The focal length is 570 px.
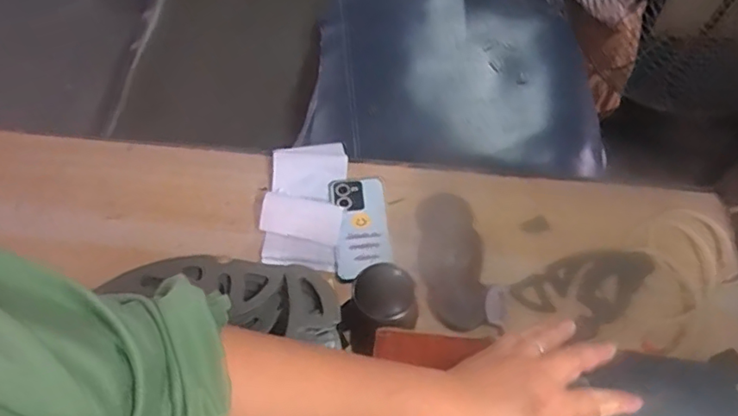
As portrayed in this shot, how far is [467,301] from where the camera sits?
0.750m

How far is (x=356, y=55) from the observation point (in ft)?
4.380

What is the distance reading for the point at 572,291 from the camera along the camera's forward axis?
77.7 centimetres

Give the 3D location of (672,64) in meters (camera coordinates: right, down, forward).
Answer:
(0.868, -0.410, 1.625)

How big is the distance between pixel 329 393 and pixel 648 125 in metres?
1.649

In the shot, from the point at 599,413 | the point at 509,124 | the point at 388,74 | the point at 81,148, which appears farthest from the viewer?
the point at 388,74

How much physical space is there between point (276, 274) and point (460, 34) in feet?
3.290

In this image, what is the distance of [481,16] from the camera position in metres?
1.416

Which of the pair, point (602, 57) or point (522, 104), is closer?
point (522, 104)

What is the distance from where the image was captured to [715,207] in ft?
2.772

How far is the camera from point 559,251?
2.615 feet

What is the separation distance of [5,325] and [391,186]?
0.680 meters

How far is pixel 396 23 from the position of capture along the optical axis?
4.566 feet

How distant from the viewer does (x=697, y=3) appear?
1.498 m

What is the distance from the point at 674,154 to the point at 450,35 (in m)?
0.793

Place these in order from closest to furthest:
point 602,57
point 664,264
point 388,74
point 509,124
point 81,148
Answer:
1. point 664,264
2. point 81,148
3. point 509,124
4. point 388,74
5. point 602,57

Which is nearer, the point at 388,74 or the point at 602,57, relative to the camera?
the point at 388,74

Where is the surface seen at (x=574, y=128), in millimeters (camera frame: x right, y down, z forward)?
(450, -174, 1244)

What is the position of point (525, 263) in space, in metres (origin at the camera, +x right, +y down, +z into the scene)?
(0.216, 0.077, 0.784)

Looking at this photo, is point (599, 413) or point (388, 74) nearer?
point (599, 413)

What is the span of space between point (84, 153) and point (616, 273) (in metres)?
0.827

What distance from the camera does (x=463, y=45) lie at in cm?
136.0

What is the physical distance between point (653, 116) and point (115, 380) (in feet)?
5.781
